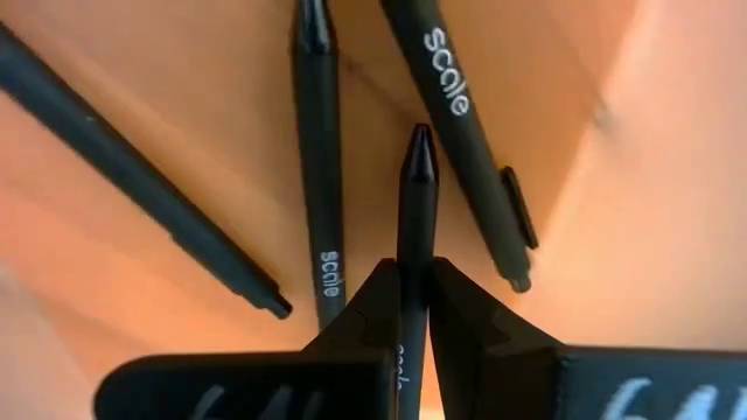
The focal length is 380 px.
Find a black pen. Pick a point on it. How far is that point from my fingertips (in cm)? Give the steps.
Where the fingertips would meet: at (416, 275), depth ≈ 10.9 cm
Black pen: at (32, 83), depth ≈ 8.0 cm
Ahead = object depth - fingertip depth = 8.0 - 10.9 = -2.9 cm
Right of the fingertips ≈ -8.5 cm
Down from the fingertips ≈ -4.6 cm
Total distance = √(ahead² + right² + down²) = √((-2.9)² + (-8.5)² + (-4.6)²) = 10.1 cm
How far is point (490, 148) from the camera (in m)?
0.099
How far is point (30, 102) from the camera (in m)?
0.082
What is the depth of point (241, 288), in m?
0.122
